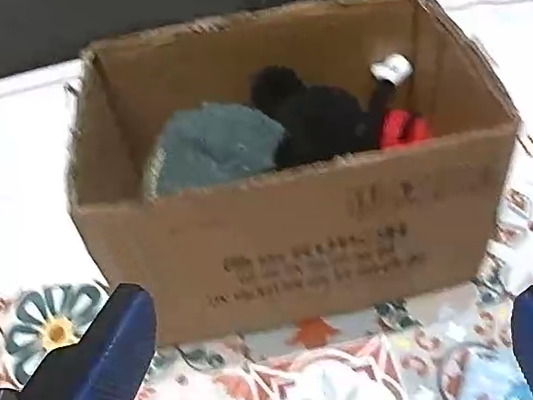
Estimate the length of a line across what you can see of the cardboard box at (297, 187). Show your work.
Actual size: about 19.9 cm
Edge pixels: (264, 11), (322, 315)
Size in pixels = sqrt((322 - 264)^2 + (315 - 11)^2) = 309 px
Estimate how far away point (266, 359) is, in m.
0.344
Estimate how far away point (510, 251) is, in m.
0.395
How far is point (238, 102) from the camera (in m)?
0.390
